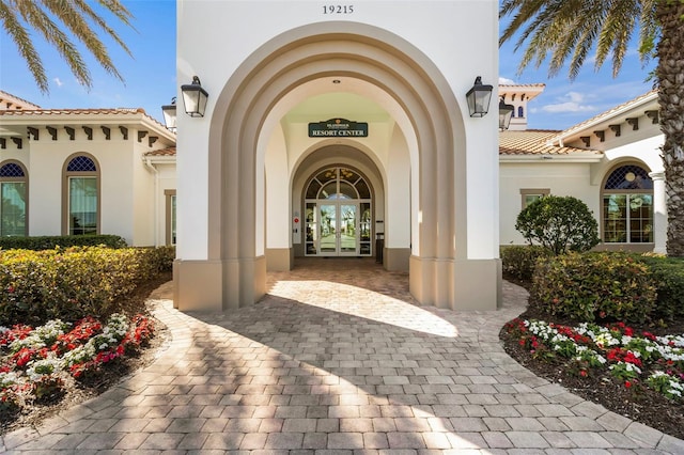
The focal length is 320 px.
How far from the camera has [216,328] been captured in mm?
4781

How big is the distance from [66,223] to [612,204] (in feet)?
61.4

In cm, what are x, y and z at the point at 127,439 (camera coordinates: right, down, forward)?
(-159, 158, 239)

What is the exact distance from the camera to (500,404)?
113 inches

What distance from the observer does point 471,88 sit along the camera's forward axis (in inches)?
220

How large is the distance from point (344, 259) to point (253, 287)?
7.80 metres

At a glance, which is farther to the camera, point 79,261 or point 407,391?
point 79,261

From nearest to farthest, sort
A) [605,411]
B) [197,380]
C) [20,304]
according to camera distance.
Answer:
[605,411] → [197,380] → [20,304]

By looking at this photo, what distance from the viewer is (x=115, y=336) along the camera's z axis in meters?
3.94

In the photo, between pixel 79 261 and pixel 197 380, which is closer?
pixel 197 380

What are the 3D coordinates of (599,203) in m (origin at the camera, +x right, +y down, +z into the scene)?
(9.04, -0.85, 11.31)

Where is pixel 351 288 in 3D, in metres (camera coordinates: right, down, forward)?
(0.21, 1.43, 7.50)

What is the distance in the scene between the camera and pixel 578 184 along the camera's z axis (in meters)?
11.3

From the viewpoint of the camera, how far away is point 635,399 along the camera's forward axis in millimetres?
2807

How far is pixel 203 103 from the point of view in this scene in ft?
18.1

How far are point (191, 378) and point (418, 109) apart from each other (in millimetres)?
5613

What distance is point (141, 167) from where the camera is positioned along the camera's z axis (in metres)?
11.0

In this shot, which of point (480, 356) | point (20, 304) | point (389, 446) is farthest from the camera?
point (20, 304)

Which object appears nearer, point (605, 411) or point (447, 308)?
point (605, 411)

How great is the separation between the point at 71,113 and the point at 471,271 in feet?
40.1

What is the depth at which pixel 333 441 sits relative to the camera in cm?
236

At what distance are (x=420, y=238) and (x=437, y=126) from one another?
2.12 metres

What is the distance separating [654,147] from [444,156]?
27.2 feet
